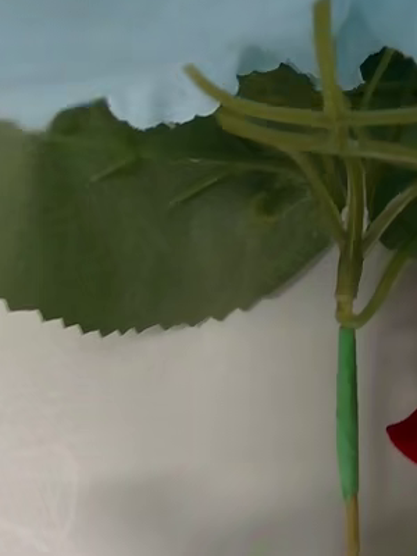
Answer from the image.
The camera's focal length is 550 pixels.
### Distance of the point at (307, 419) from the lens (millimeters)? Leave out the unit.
147

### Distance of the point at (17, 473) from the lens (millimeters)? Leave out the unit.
156

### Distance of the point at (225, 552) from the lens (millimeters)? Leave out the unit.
158

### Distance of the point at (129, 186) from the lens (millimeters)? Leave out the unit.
123

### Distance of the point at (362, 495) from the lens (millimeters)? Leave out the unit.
151

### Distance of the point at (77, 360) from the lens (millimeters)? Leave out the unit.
147

